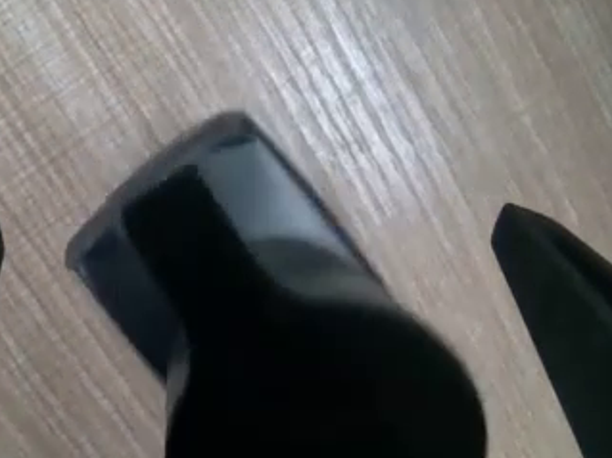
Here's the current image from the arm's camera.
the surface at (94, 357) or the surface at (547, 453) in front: The surface at (94, 357)
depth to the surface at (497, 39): 19.9 cm
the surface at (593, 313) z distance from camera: 9.9 cm
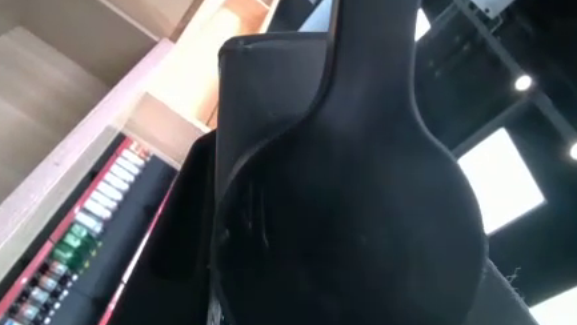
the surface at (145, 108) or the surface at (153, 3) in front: The surface at (153, 3)
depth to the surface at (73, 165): 50.6 cm
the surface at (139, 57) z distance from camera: 80.4 cm
